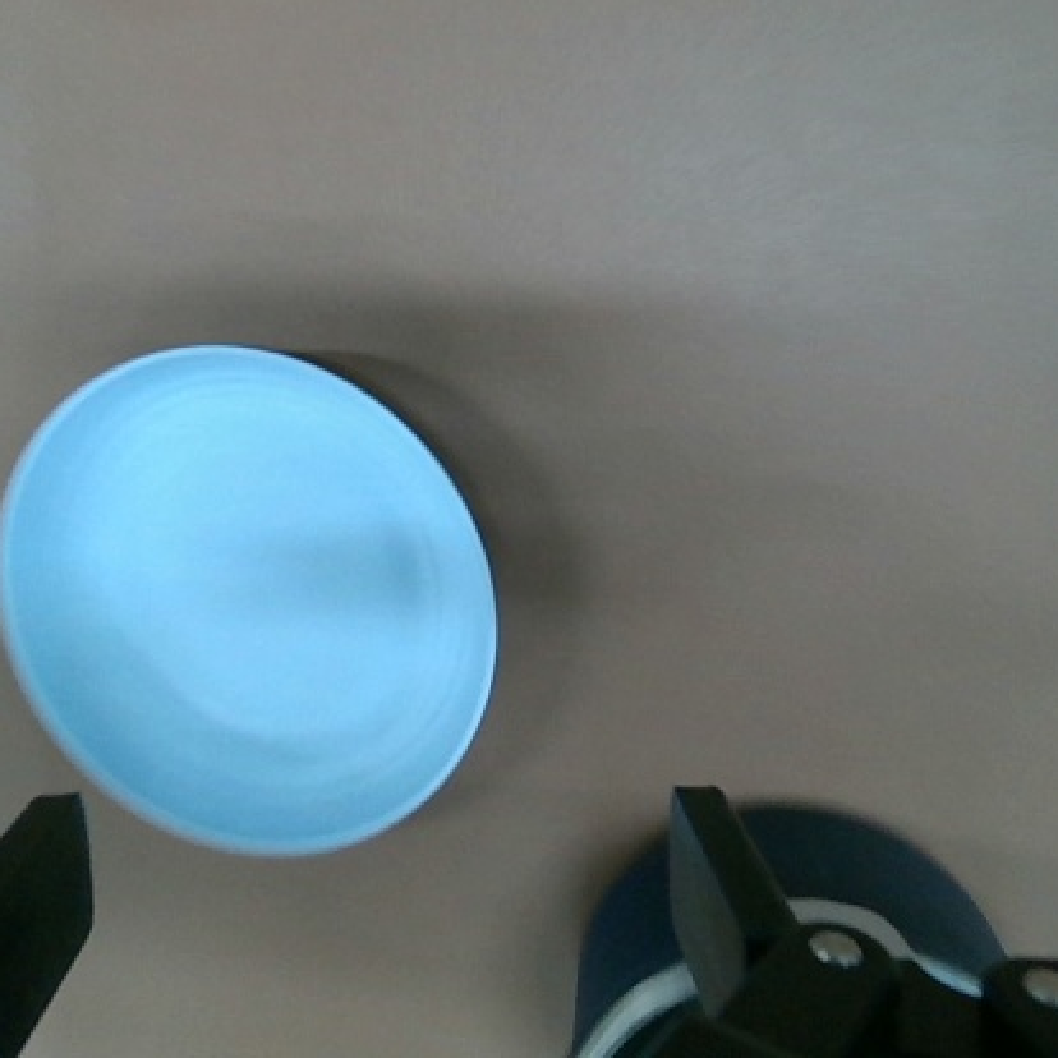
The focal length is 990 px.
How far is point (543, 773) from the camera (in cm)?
38.0
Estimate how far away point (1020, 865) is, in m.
0.350
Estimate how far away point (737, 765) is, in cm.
36.4
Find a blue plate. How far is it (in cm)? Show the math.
Position in the image: (249, 609)
Edge pixels: (245, 348), (245, 852)
Size in pixels = 852 - 348 = 504 px
True size ≈ 19.4 cm
Distance = focal length · true size / size in pixels = 990 · 19.4 / 504 = 38.1 cm
